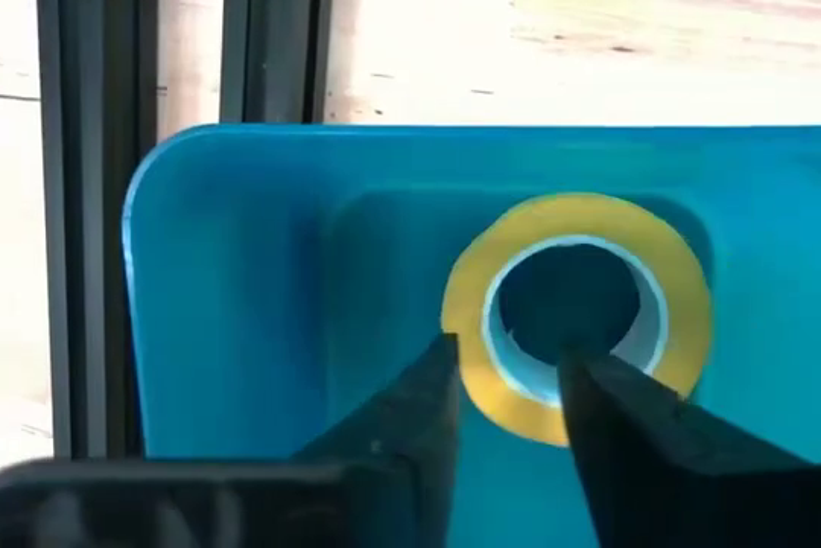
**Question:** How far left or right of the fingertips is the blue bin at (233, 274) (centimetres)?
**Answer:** 6.2 centimeters to the left

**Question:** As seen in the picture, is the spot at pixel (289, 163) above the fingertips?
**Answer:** Yes

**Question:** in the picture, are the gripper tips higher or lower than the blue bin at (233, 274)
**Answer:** Lower

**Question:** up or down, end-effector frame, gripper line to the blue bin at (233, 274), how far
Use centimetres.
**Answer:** 1.8 centimeters up

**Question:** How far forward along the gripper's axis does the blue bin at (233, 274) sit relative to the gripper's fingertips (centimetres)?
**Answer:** Approximately 0.8 centimeters

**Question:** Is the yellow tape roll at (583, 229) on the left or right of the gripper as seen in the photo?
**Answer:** Right

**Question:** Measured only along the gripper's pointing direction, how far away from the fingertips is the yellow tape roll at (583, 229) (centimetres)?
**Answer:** Approximately 1.1 centimeters

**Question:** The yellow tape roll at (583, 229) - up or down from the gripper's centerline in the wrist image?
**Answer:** Up

